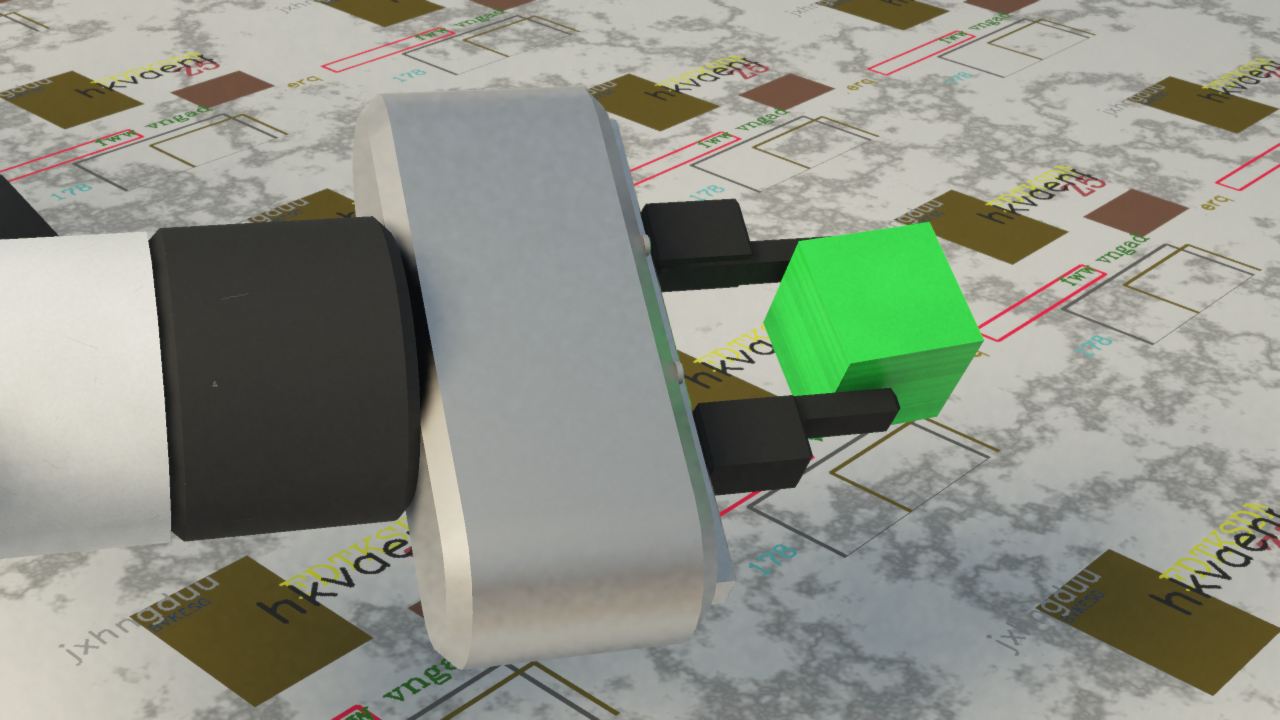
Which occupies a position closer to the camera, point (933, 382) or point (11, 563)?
point (933, 382)

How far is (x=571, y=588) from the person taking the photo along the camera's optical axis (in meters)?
0.393

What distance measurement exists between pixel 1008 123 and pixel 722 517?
373 millimetres

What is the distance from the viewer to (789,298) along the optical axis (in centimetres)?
46.1

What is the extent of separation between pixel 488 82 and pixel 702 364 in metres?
0.295

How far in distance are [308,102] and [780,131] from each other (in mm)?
228

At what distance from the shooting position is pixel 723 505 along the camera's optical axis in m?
0.654

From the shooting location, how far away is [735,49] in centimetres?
102.4

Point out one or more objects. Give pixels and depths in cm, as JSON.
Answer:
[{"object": "block", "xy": [874, 319], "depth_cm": 44.2}]

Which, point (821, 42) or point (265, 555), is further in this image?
point (821, 42)

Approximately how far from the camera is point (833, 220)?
847mm

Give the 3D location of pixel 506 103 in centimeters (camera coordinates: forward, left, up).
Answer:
(45.0, 3.1, 5.9)

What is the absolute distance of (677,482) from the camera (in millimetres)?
403

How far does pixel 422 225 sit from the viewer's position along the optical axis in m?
0.426

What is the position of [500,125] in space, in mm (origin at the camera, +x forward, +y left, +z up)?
(445, 32, 53)

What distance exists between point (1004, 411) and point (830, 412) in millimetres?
284

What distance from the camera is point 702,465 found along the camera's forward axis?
16.78 inches

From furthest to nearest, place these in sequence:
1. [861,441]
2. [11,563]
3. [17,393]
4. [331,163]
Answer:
[331,163], [861,441], [11,563], [17,393]
